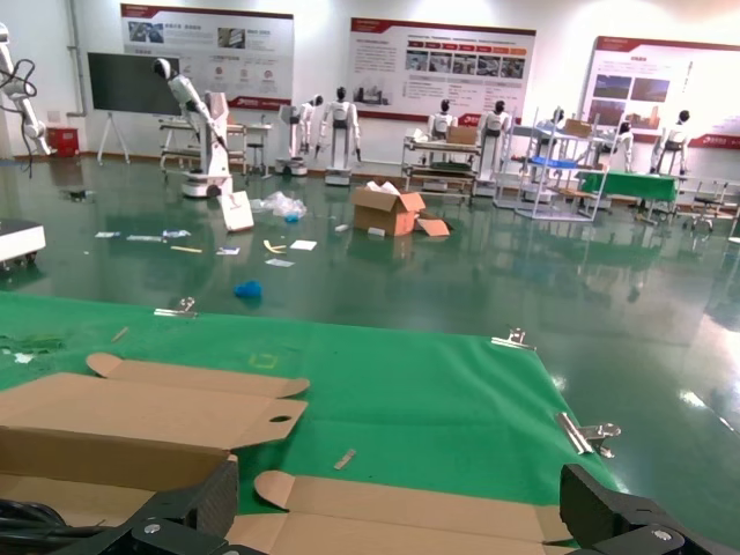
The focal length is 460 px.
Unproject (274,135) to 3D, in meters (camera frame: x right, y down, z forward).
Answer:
(-1.389, -2.055, 6.423)

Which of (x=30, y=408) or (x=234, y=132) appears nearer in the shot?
(x=30, y=408)

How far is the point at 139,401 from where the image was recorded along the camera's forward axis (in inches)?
20.20

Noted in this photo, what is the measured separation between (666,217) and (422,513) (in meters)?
6.851

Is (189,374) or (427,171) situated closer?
(189,374)

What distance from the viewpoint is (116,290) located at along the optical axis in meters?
2.746

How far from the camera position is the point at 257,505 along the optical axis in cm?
41.5

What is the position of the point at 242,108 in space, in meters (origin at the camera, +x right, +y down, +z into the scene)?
(-1.832, -2.427, 6.346)

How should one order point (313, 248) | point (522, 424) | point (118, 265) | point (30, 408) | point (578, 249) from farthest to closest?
point (578, 249)
point (313, 248)
point (118, 265)
point (522, 424)
point (30, 408)

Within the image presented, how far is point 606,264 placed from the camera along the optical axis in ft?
13.275

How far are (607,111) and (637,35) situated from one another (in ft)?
3.091

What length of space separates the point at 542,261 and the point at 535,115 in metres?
2.925

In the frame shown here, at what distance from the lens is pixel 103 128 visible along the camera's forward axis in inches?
257.51

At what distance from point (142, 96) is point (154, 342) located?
22.259ft

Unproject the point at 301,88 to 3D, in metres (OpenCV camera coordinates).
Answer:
(-0.986, -2.660, 6.249)

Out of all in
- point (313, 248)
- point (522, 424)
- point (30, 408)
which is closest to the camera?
point (30, 408)

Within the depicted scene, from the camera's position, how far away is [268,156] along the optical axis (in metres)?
6.532

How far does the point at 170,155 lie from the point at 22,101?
4112 mm

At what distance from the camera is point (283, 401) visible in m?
0.545

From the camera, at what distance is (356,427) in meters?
0.538

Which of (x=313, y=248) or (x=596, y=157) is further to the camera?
(x=596, y=157)

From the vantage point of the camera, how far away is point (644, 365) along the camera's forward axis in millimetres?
2365

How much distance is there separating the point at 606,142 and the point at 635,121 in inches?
29.47
